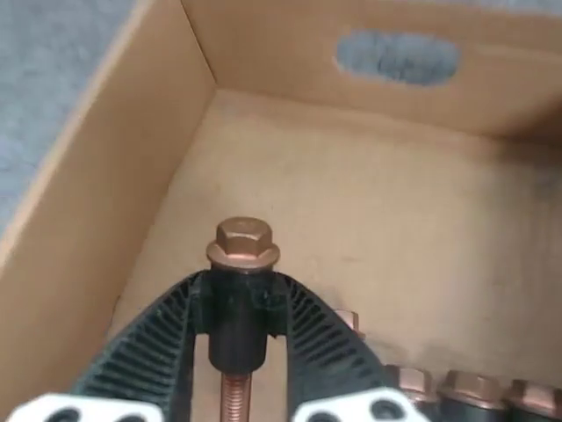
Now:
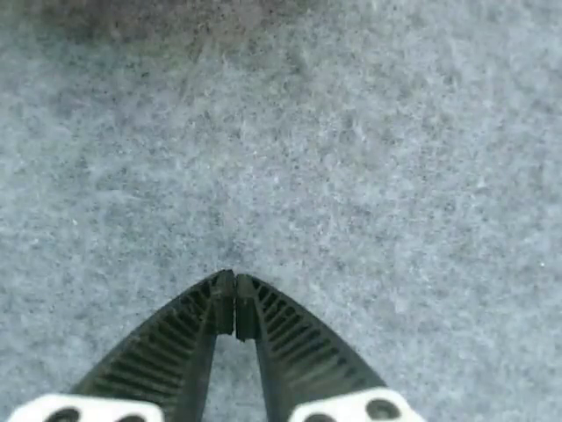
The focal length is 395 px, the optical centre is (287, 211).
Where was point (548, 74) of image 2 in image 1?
out of view
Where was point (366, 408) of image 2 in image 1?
on the gripper
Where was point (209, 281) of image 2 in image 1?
on the gripper
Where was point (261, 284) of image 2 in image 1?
on the gripper
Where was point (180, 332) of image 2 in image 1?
on the gripper
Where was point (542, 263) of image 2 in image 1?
out of view
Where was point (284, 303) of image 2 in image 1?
on the gripper
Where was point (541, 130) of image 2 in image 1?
out of view
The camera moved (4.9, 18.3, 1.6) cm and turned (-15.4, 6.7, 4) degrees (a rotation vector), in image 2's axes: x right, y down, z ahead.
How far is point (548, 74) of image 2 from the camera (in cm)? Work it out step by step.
In image 1: out of view, so can't triangulate
Depth by eye ≈ 13.4 cm
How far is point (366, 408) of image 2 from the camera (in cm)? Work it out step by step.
In image 1: it moves with the camera, so can't triangulate
Depth by eye ≈ 7.4 cm
